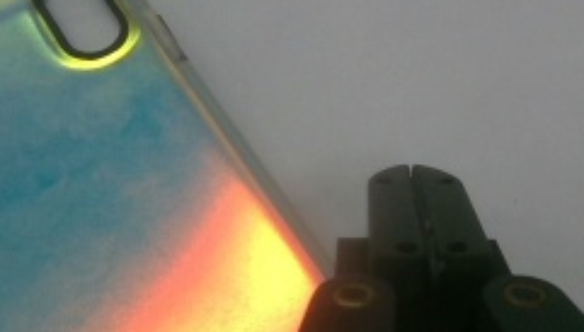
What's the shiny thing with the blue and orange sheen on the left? Looks like a phone case.
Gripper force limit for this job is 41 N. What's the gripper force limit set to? 41 N
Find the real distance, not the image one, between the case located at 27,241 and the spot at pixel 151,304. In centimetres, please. 2.2 cm
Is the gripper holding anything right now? No, the jaws look closed and empty.
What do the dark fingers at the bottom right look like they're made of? They look like black plastic.
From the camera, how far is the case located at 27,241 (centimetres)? 8.9 cm
